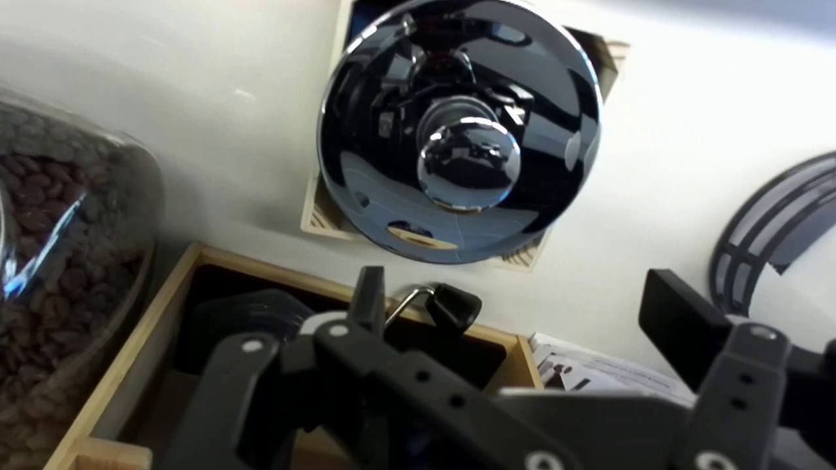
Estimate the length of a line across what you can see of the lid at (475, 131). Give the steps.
Real size ≈ 12.2 cm
Opposite edges: (318, 131), (598, 131)
Size in pixels = 598 - 318 = 280 px
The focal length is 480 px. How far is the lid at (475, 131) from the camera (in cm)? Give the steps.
Depth = focal length * real size / size in pixels = 480 * 12.2 / 280 = 20.9 cm
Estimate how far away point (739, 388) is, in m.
0.09
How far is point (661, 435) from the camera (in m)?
0.08
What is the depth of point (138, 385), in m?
0.25
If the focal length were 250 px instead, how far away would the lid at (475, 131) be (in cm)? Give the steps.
Depth = focal length * real size / size in pixels = 250 * 12.2 / 280 = 10.9 cm
